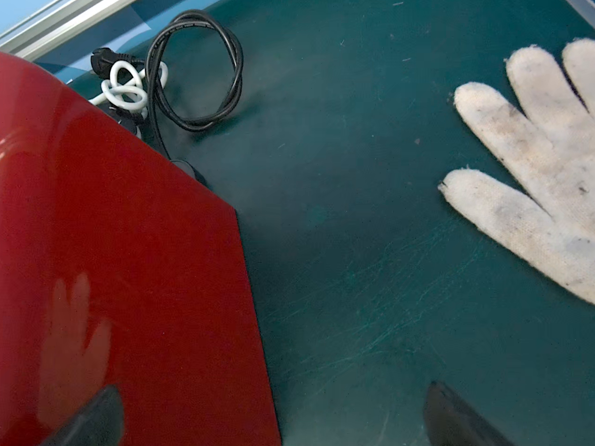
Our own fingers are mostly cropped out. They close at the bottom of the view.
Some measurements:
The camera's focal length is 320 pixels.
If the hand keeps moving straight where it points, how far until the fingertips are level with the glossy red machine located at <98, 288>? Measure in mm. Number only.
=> 34
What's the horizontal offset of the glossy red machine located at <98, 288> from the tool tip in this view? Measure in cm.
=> 6.2 left
